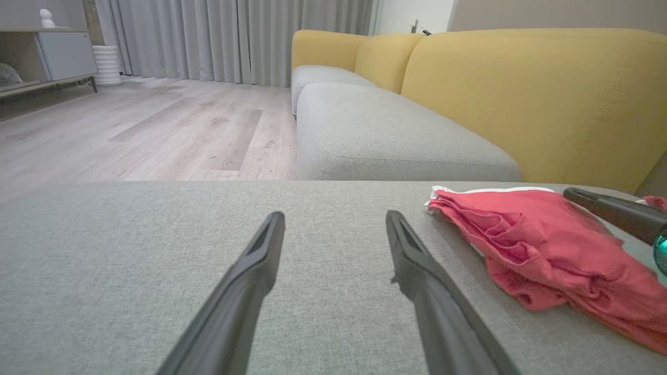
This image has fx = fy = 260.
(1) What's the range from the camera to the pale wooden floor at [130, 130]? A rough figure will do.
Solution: 57 in, roughly.
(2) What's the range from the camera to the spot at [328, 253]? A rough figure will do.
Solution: 9 in, roughly.
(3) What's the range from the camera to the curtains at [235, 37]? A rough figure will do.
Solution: 116 in, roughly.
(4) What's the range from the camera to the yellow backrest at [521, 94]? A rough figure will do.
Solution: 28 in, roughly.
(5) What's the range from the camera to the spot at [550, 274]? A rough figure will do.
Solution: 6 in, roughly.
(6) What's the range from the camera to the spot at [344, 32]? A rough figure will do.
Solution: 122 in, roughly.
